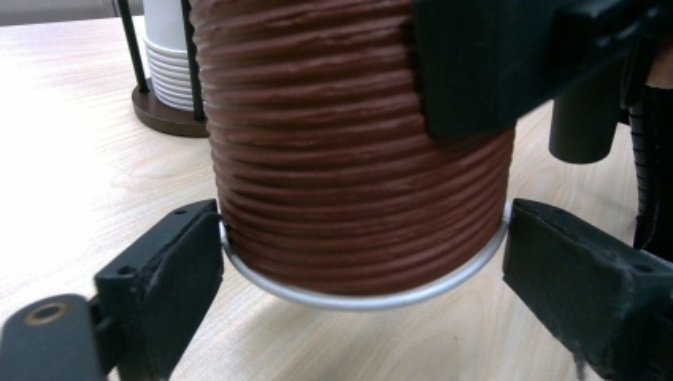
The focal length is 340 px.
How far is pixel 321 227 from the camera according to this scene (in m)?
0.068

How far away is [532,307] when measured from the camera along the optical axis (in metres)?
0.083

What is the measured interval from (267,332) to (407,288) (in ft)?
0.301

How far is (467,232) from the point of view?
2.90 inches

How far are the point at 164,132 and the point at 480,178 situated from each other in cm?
23.9

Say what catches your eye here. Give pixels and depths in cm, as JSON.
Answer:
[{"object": "cup", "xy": [349, 159], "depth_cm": 6.1}]

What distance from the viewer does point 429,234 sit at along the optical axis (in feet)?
0.226

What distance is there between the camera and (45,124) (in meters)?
0.239

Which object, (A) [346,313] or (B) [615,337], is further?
(A) [346,313]

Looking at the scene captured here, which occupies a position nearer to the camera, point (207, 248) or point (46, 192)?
point (207, 248)

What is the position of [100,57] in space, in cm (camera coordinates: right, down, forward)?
(-23.4, -13.2, 34.1)

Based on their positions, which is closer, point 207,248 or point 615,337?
point 615,337

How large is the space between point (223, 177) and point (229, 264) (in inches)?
3.95

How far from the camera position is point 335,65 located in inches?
2.19

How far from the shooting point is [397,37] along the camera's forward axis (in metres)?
0.054

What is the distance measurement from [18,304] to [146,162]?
104 mm

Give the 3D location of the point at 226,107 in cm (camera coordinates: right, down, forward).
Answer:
(-2.1, -1.6, 6.8)

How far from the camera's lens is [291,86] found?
5.8cm
